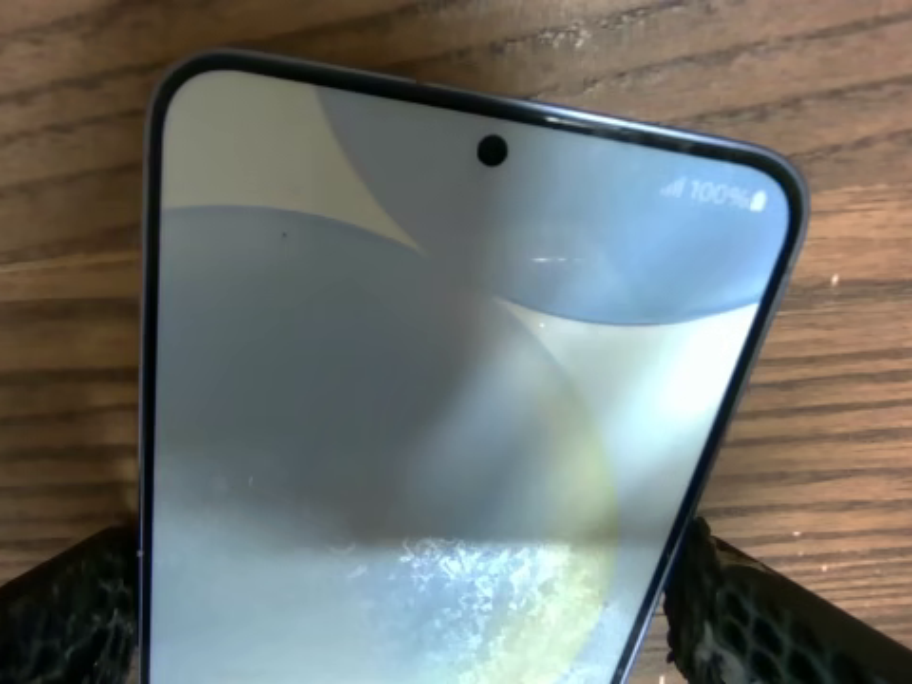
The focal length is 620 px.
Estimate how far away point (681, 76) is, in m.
0.074
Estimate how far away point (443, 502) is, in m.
0.088
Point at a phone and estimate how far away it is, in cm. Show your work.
Pixel: (468, 274)
Endpoints: (143, 366), (744, 379)
Span in the image = sqrt((744 - 143)^2 + (379 - 366)^2) = 601 px
Actual span ≈ 8.1 cm
Distance from the camera = focal length * actual span / span in the image = 620 * 8.1 / 601 = 8.4 cm
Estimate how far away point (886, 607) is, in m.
0.105
